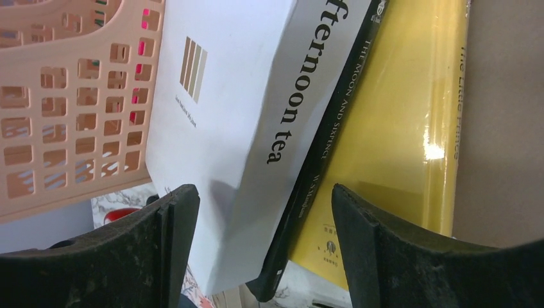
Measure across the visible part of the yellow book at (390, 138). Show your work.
Physical span ≈ 5.7 cm
Endpoints: (346, 121), (457, 164)
Span in pixels = sqrt((457 - 346)^2 + (164 - 121)^2) = 119 px
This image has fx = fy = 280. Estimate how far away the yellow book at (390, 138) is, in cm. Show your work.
Depth = focal length * physical span / span in pixels = 280 * 5.7 / 119 = 13.4 cm
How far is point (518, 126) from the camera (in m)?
0.12
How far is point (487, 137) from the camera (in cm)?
13.0
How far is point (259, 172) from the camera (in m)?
0.14
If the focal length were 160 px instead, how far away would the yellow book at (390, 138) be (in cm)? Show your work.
Depth = focal length * physical span / span in pixels = 160 * 5.7 / 119 = 7.7 cm
